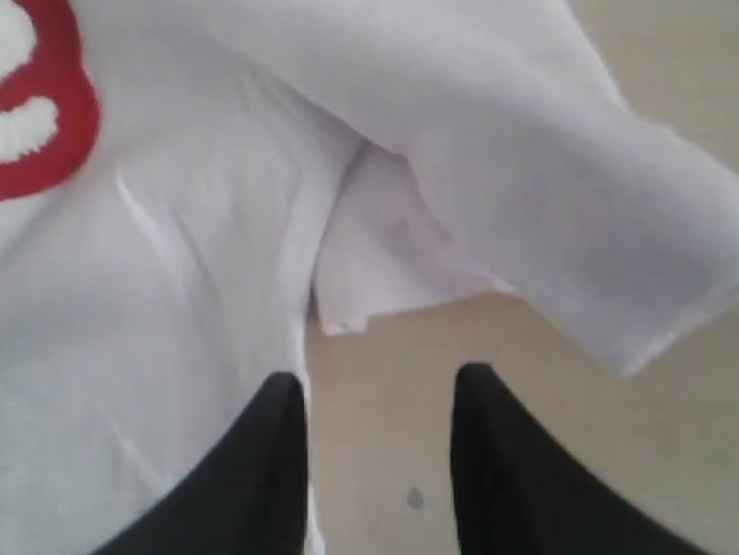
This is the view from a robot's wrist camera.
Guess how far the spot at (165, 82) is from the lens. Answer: Estimated at 19.1cm.
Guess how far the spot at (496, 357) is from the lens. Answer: Estimated at 16.6cm.
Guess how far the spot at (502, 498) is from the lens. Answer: Estimated at 8.4cm.
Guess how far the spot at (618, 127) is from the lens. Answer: Estimated at 12.2cm.
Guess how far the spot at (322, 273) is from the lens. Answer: Estimated at 18.0cm.
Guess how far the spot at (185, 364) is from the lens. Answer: Estimated at 19.2cm.
